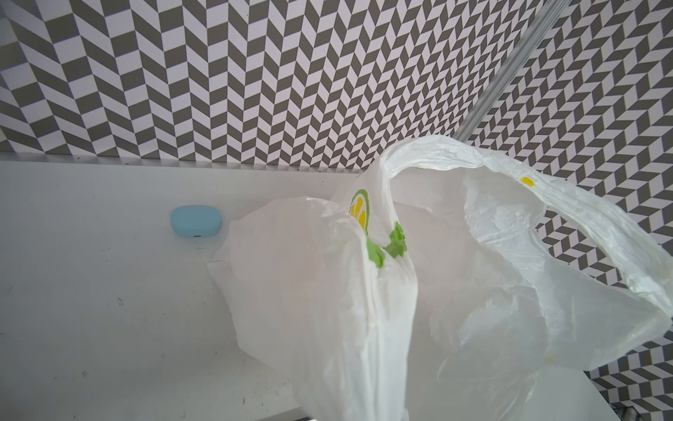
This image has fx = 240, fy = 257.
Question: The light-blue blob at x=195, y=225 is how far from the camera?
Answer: 32.8 cm

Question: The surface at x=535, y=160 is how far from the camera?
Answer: 59.3 cm

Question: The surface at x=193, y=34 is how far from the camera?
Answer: 31.3 cm

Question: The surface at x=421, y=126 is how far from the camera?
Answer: 62.8 cm

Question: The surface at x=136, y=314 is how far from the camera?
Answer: 25.7 cm

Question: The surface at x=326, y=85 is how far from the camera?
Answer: 43.6 cm

